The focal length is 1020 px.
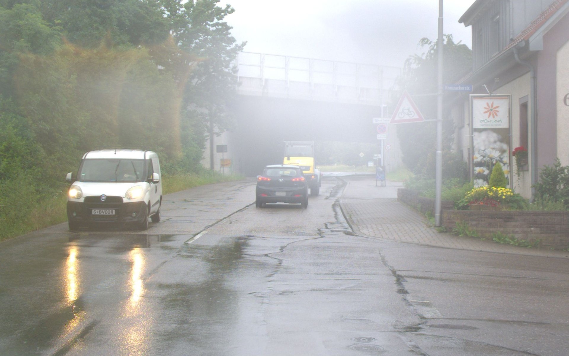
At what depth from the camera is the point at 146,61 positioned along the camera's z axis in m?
53.4

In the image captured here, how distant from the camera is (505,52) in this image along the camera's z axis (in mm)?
29148

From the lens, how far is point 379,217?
2609 cm

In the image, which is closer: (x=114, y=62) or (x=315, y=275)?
(x=315, y=275)

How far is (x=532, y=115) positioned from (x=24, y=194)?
1286cm

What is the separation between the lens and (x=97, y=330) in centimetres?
895

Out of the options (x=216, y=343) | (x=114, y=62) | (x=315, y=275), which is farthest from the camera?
(x=114, y=62)

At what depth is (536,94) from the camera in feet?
81.3

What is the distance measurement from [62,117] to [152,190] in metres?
10.3

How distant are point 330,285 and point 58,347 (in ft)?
16.0

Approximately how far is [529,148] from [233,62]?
54.4m

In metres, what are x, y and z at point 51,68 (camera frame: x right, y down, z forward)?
(-5.97, -2.71, 26.24)

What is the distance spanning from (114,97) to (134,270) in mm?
26046

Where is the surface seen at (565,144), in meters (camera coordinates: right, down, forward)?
(6.45, -0.67, 23.12)

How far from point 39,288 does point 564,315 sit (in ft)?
19.6

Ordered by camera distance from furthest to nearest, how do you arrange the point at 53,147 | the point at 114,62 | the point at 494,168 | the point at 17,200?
the point at 114,62 → the point at 53,147 → the point at 494,168 → the point at 17,200

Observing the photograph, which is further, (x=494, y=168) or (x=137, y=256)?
(x=494, y=168)

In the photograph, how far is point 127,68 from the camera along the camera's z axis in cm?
4925

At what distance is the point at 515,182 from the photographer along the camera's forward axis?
24.2m

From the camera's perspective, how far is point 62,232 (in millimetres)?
21172

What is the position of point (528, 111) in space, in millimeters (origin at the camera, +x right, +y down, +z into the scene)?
(6255, -1576, 25807)

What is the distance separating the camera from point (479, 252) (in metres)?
18.9

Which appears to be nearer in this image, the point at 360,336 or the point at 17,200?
the point at 360,336
